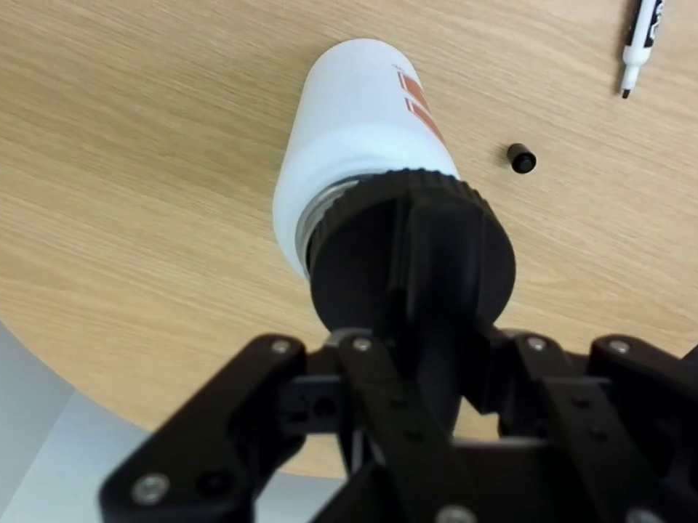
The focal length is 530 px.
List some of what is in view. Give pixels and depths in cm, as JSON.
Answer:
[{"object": "lid", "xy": [352, 277], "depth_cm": 18.1}, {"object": "small black marker cap", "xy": [520, 158], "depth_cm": 42.1}]

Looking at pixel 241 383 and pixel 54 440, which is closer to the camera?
pixel 241 383

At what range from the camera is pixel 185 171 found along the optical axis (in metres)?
0.449

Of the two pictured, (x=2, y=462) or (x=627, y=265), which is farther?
(x=2, y=462)

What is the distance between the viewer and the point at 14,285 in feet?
1.682

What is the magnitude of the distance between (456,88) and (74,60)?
29.4 cm

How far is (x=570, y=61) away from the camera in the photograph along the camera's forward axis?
1.319 feet

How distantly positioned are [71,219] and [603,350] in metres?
0.470

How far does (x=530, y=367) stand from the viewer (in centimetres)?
11.8

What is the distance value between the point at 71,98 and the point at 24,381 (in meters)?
0.594

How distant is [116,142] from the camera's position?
43.5cm

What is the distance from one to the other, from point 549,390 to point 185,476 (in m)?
0.068

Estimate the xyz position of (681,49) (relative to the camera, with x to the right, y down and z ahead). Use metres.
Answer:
(0.237, -0.153, 0.398)

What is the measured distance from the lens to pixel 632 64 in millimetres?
393

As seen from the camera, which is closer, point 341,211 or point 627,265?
point 341,211

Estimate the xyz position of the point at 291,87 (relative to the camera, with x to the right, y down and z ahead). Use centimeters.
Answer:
(-4.5, -13.5, 41.2)

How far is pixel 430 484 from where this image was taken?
0.077 metres

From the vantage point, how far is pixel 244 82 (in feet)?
1.345
